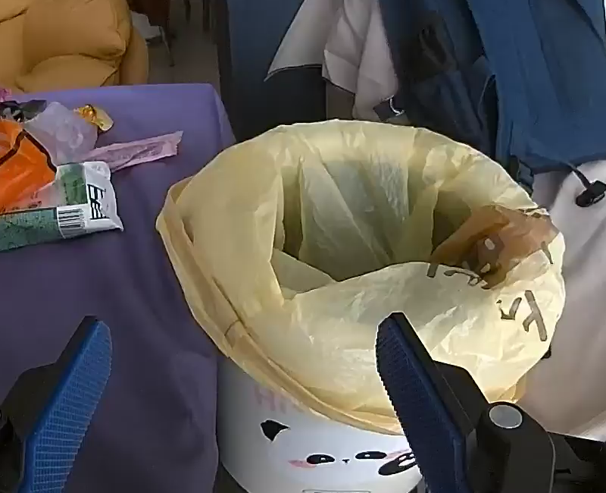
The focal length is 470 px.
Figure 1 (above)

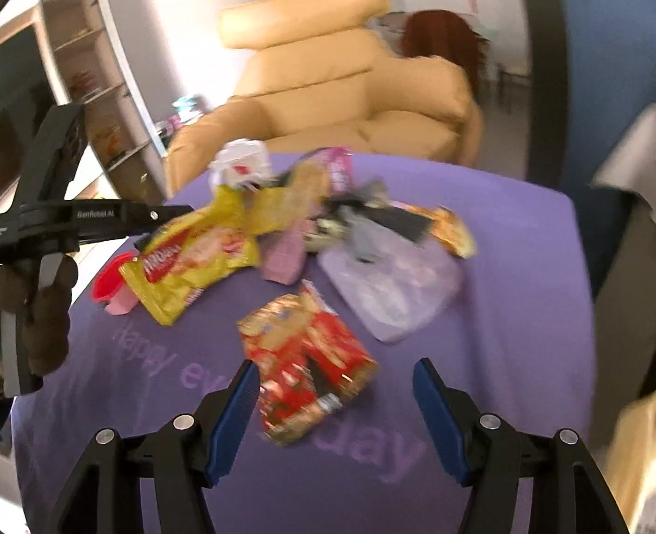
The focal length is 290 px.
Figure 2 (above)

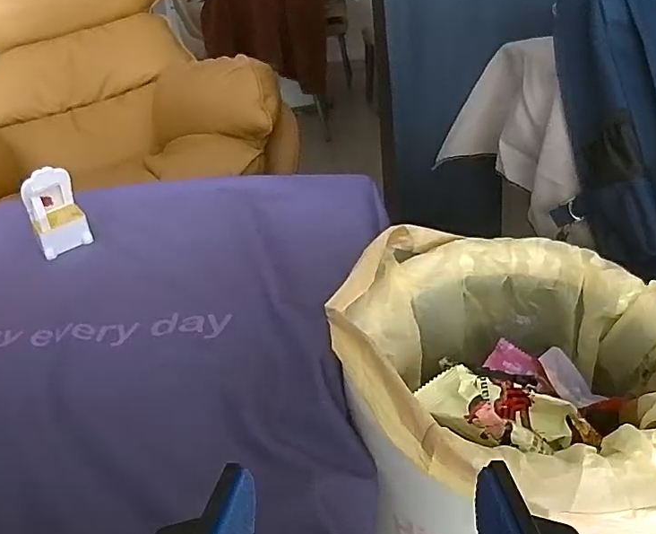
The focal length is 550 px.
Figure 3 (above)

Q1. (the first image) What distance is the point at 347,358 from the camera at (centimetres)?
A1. 21.7

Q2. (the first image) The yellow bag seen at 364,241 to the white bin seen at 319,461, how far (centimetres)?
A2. 17.2

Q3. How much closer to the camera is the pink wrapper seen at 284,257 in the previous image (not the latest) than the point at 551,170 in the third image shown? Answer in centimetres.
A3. 32.8

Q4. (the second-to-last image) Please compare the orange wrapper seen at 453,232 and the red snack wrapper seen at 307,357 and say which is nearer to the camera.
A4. red snack wrapper

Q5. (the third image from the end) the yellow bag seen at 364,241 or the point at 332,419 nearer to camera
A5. point at 332,419

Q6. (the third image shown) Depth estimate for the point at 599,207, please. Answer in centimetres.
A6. 46.6

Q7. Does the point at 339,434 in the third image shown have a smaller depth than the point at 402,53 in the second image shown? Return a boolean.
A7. True

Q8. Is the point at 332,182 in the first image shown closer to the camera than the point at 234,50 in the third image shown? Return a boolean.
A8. True

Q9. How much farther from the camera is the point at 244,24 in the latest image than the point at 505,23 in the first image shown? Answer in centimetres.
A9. 173.5

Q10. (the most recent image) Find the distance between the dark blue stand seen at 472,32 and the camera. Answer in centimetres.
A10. 74.3

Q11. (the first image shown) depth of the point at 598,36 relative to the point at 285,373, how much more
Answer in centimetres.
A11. 21.8

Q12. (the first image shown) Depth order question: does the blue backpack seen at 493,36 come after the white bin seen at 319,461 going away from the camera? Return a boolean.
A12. True

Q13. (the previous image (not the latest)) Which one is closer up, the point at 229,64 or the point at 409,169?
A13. point at 409,169

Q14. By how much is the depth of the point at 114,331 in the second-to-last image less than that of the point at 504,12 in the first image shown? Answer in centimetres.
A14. 18.0

